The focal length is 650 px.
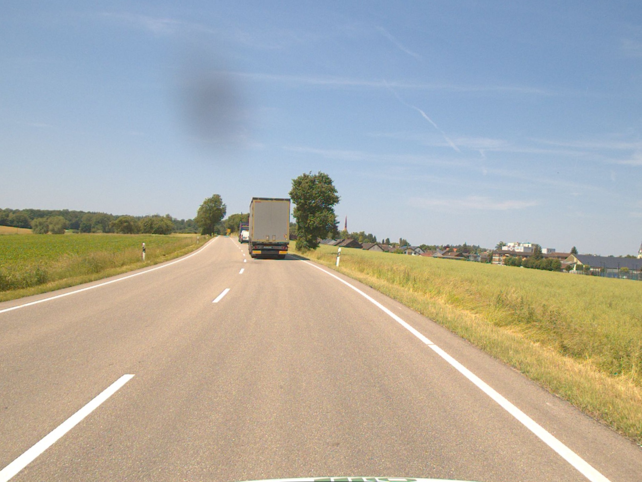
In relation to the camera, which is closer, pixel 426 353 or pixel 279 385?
pixel 279 385

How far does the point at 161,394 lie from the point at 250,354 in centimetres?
231

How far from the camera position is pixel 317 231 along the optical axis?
77786 millimetres

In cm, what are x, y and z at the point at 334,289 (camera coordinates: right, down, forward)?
(41, 139, 1931)

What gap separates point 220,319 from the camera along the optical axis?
1219cm

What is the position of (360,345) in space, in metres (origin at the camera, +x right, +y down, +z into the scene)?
(0.57, 1.45, 9.49)

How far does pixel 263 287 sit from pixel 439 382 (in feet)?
42.8

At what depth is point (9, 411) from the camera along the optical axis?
578 centimetres

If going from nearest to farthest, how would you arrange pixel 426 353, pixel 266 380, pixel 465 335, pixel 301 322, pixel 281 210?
1. pixel 266 380
2. pixel 426 353
3. pixel 465 335
4. pixel 301 322
5. pixel 281 210

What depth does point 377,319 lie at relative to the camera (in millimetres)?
12435

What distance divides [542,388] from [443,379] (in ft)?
3.47

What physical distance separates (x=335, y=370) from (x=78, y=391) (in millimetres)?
2831

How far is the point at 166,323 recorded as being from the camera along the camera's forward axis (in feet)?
37.9

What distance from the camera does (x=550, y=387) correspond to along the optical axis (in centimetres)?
698

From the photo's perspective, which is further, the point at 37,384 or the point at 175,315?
the point at 175,315

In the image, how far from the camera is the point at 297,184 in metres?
78.8

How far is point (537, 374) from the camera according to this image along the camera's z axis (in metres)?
7.35

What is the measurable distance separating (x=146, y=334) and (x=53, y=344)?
147cm

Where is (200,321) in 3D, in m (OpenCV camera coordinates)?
(-2.21, 1.39, 11.87)

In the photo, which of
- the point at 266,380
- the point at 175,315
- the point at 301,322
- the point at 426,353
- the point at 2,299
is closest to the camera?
the point at 266,380

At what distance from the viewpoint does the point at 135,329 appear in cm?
1077

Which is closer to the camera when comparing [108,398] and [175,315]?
[108,398]

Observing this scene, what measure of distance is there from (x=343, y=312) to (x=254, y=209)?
3003 cm
